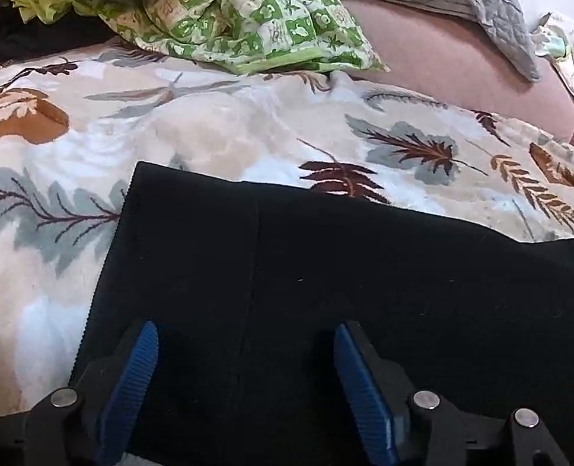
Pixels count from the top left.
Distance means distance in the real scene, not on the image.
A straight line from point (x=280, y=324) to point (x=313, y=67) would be 457mm long.
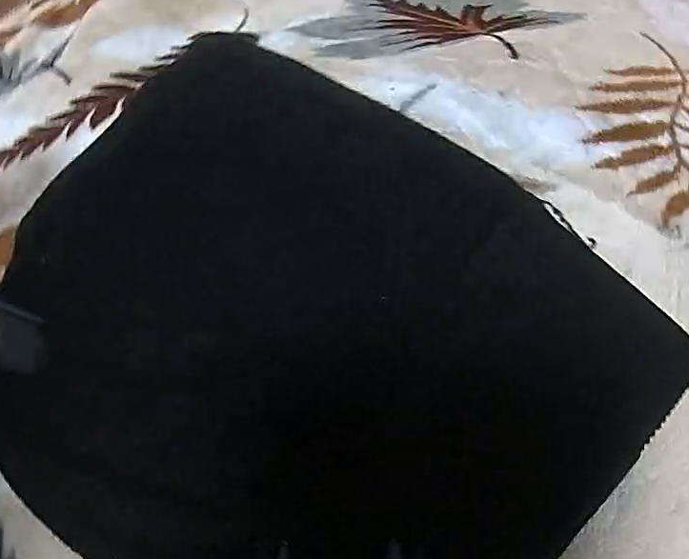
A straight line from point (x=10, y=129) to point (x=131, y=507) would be 310mm long.
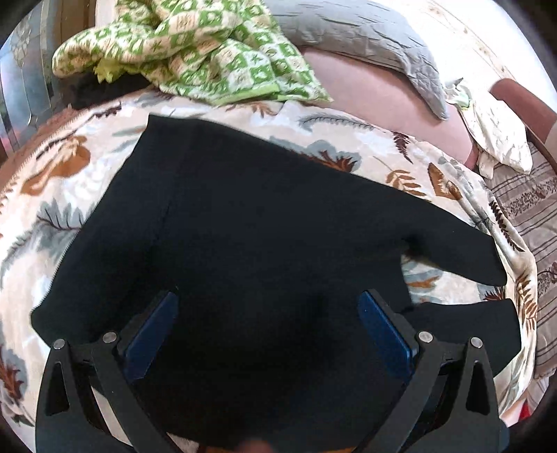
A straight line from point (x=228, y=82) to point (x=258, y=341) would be 383mm long.
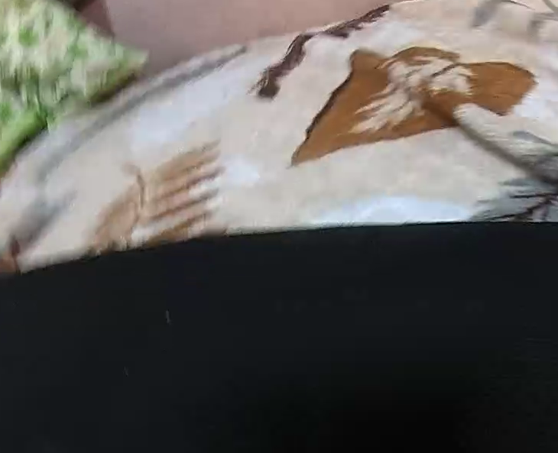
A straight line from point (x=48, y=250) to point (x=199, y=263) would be 154mm long.
